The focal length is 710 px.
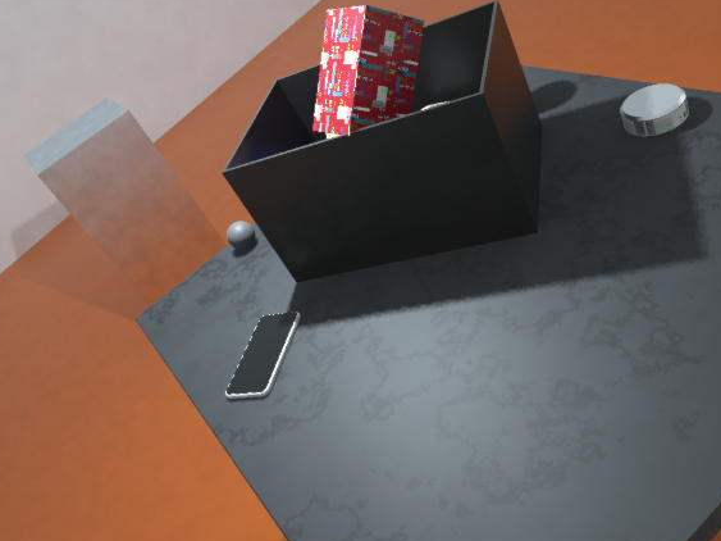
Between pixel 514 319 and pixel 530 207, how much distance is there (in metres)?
0.17

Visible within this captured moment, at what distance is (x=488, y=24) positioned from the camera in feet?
3.38

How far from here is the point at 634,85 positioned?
1.10m

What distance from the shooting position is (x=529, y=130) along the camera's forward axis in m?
1.03

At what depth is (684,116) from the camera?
0.97m

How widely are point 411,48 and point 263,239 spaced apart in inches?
18.65

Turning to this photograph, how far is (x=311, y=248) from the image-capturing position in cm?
105.5

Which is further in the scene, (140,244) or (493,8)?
(140,244)

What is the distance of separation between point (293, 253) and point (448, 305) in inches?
10.62

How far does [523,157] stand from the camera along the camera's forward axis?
95.6 cm

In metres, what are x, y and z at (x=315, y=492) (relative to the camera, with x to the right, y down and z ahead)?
(-0.050, 0.246, 0.795)

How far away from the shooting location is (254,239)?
1249 millimetres

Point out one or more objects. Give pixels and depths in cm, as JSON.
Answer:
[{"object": "box", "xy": [366, 68], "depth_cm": 89.2}, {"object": "phone", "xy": [263, 355], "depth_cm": 100.3}, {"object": "can", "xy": [655, 110], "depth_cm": 97.1}, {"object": "ball", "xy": [241, 235], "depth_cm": 122.8}]

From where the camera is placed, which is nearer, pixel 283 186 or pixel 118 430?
pixel 283 186

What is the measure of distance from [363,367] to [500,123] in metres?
0.35

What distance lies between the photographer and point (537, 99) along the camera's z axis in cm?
119.7

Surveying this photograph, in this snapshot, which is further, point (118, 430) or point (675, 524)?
point (118, 430)

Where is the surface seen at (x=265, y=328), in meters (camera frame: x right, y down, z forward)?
(-0.139, 0.085, 1.047)
